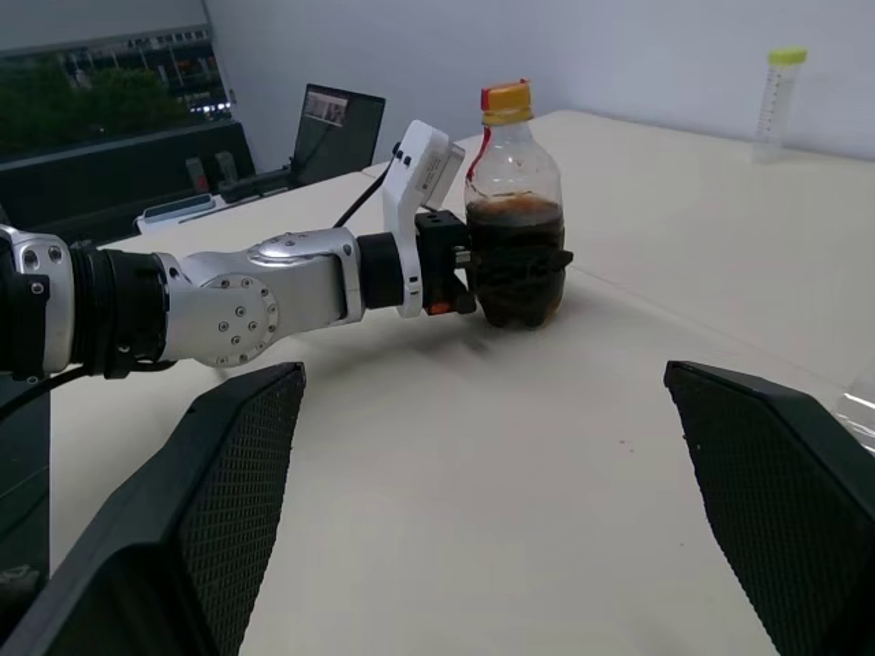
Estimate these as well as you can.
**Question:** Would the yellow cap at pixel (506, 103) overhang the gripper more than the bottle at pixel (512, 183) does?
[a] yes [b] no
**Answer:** [b] no

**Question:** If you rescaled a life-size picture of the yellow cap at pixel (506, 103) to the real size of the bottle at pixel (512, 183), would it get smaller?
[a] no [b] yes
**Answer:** [a] no

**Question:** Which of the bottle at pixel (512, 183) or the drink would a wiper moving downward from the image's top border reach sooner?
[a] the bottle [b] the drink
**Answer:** [a] the bottle

